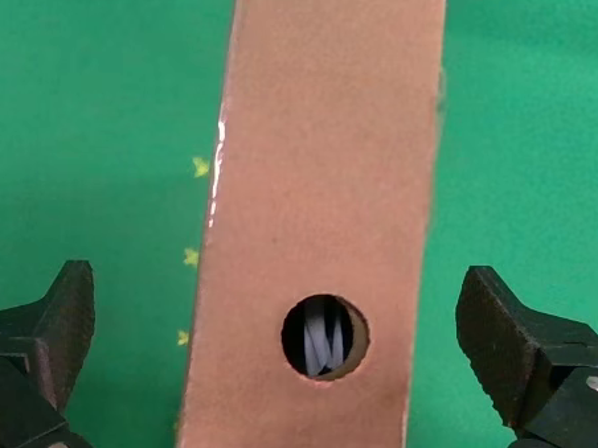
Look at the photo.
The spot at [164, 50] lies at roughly 15 in from the camera.
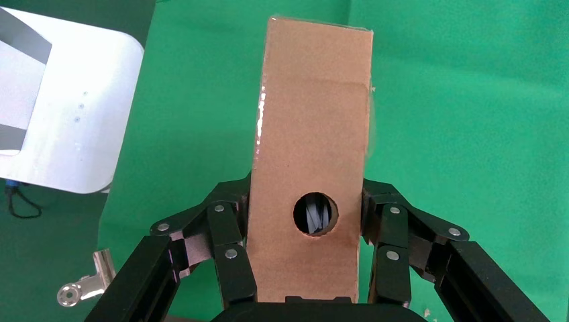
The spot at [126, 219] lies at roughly 15 in from the camera.
